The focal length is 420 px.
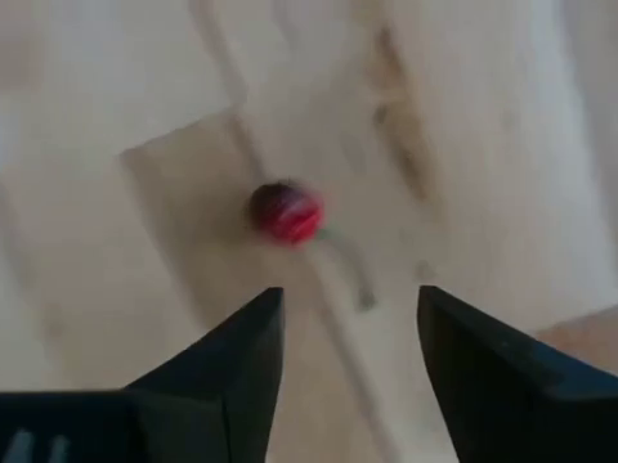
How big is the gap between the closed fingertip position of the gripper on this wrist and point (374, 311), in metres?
0.03

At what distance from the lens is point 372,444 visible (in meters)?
0.15

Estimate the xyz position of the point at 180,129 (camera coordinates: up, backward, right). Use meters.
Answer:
(0.031, -0.126, -0.038)

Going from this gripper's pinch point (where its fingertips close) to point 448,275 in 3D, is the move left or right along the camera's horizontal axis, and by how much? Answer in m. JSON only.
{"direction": "right", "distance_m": 0.032}

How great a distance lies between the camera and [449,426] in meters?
0.09

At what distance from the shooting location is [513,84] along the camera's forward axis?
0.398ft

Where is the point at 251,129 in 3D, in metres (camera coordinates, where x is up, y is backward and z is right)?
(0.031, -0.126, -0.017)

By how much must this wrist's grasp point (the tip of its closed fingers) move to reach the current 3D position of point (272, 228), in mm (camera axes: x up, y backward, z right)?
(20, -13, -23)

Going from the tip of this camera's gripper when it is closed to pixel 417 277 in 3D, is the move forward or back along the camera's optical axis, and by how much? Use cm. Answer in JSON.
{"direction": "forward", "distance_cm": 2.7}

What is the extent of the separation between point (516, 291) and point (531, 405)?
85mm

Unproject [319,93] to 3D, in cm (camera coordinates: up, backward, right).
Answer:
(4.1, -12.3, 0.3)

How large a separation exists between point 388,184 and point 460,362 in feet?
0.20

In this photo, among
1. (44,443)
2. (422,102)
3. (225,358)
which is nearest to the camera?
(44,443)

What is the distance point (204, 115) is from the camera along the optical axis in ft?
0.41

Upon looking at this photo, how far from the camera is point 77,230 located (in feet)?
0.44

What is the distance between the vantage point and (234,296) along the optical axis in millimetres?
138

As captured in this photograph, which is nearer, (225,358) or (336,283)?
(225,358)

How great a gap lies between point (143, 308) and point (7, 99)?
75mm

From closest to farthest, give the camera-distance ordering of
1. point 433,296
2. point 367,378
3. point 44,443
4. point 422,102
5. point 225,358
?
point 44,443 < point 225,358 < point 433,296 < point 422,102 < point 367,378

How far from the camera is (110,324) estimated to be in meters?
0.14

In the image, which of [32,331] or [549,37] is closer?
[549,37]

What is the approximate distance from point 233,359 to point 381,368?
89 mm

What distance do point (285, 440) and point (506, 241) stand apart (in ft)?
0.34

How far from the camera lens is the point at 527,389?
6.0cm

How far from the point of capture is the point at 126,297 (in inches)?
5.47

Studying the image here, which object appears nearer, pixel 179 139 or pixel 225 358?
pixel 225 358

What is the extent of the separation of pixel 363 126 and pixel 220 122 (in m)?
0.04
